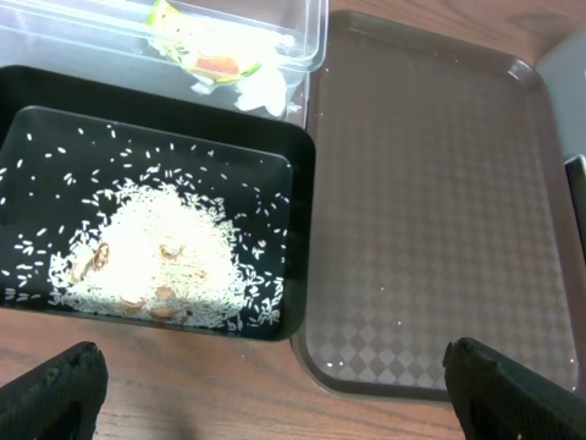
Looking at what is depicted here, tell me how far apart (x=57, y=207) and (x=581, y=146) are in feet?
1.733

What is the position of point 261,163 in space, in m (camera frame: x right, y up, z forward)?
(-0.030, 0.053, 0.371)

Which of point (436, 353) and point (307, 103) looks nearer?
point (436, 353)

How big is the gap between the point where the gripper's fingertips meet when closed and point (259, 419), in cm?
23.6

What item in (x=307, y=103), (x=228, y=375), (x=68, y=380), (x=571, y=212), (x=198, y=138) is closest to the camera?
(x=68, y=380)

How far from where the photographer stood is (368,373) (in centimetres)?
33.0

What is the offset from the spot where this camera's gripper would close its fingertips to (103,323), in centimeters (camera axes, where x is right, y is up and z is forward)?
(-13.8, -4.4, 19.7)

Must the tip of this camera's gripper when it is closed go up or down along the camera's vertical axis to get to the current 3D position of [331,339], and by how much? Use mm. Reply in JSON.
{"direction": "down", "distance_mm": 65}

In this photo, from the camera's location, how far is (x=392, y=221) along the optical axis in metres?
0.387

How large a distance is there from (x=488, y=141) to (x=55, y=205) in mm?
445

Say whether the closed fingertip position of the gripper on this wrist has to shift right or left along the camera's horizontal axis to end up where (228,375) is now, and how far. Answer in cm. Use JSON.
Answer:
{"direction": "left", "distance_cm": 4.4}

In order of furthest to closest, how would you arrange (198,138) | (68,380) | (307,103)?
(307,103) > (198,138) > (68,380)

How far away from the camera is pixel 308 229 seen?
1.081 ft

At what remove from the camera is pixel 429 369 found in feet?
1.131

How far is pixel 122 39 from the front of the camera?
11.17 inches

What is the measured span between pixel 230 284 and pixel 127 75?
0.631ft

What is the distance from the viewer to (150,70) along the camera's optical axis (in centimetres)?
31.4

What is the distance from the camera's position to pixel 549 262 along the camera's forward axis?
419 millimetres

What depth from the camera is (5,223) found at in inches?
11.60

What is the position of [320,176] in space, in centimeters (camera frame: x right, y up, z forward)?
(2.6, 4.1, 38.3)

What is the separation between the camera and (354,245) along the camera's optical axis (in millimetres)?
367

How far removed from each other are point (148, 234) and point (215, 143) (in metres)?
0.106

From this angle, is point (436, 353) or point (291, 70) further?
point (436, 353)

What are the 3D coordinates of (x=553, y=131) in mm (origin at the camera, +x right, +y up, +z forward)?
(305, 104, 477)

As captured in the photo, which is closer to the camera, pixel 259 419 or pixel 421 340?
pixel 259 419

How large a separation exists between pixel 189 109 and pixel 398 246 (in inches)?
8.93

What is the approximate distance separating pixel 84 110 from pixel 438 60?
39.7 centimetres
